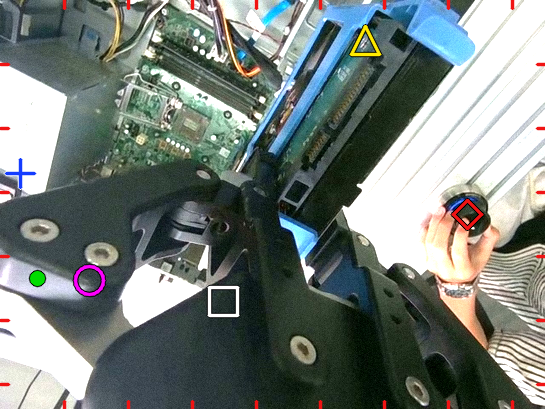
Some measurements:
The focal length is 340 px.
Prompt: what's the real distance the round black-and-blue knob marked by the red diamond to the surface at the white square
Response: 484 mm

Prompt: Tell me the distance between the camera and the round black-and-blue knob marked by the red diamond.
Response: 467 mm

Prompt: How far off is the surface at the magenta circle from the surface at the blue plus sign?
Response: 376 mm

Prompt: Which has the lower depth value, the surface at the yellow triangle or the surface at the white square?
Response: the surface at the white square

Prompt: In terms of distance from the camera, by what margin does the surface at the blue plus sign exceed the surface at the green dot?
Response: 293 mm

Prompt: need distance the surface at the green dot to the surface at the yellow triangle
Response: 117 mm

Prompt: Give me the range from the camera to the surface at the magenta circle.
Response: 61 mm

